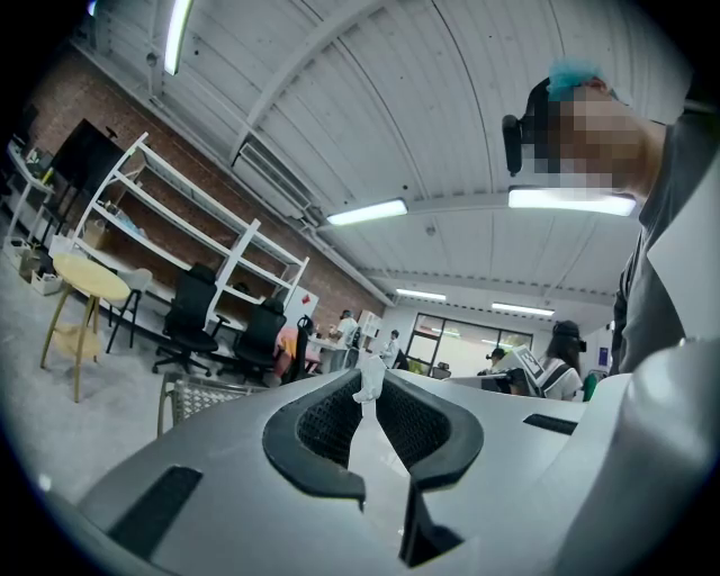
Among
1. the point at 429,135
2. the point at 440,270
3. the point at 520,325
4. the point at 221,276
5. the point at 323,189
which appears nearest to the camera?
the point at 429,135

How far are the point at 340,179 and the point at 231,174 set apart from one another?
5.836 ft

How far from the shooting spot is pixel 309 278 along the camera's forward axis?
353.6cm

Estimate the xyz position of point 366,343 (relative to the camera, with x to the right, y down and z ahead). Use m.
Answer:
(0.001, 1.807, 5.288)

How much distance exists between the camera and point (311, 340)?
10.736ft

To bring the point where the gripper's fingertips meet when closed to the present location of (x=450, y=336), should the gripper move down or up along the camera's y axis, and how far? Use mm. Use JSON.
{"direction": "down", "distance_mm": 1422}

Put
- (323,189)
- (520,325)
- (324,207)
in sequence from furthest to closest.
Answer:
(520,325) > (324,207) > (323,189)

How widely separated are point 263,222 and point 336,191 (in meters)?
1.424

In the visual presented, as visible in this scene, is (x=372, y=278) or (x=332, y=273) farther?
(x=372, y=278)

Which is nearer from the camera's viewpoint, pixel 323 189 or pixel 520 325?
pixel 323 189

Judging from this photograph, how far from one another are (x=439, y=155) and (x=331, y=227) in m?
2.051

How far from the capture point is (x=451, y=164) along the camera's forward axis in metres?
1.345

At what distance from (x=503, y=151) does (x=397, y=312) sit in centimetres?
506.9

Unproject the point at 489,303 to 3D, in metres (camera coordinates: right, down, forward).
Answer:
(3.047, 0.397, 3.674)

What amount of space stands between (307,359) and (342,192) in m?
2.373

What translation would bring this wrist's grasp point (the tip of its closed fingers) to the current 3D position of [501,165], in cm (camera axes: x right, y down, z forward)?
(121.4, -115.4, 99.9)

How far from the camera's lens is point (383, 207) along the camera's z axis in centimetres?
178.0

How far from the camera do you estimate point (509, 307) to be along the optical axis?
2674mm

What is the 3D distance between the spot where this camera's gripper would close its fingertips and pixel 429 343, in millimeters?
5455

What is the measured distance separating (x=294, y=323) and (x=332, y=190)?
218.9 cm

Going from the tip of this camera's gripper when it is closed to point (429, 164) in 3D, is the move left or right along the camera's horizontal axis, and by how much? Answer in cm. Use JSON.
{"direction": "right", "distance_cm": 62.4}

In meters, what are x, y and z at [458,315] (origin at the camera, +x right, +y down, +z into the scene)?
(2.681, 0.830, 4.593)

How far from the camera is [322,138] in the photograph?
153.0cm

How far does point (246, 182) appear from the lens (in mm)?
2162

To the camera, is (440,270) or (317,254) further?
(317,254)

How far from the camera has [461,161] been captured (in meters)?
1.267

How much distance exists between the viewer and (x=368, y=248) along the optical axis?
351.5 centimetres
